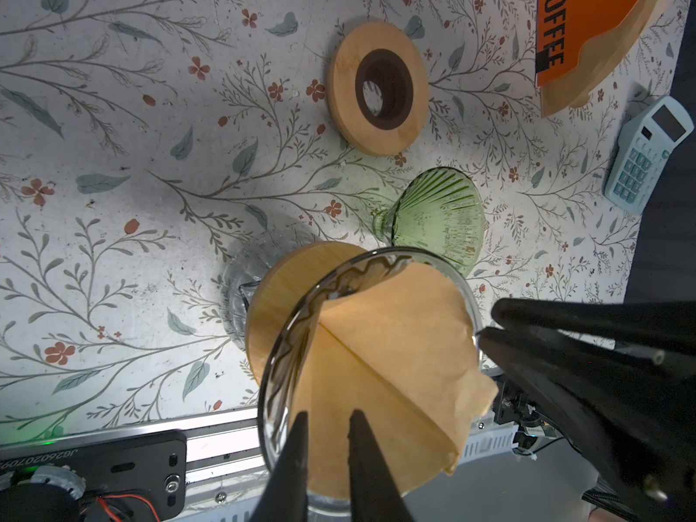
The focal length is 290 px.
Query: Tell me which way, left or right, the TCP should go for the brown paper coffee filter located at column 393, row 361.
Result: Right.
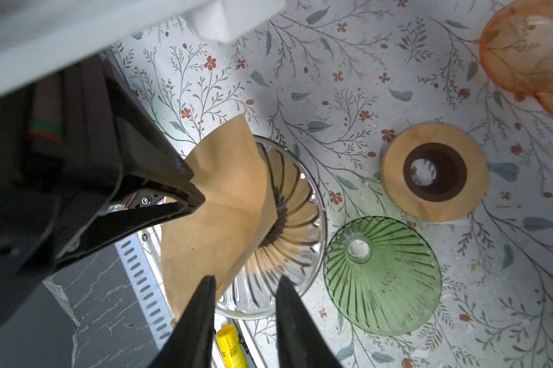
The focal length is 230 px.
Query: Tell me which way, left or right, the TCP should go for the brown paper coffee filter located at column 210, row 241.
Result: Left.
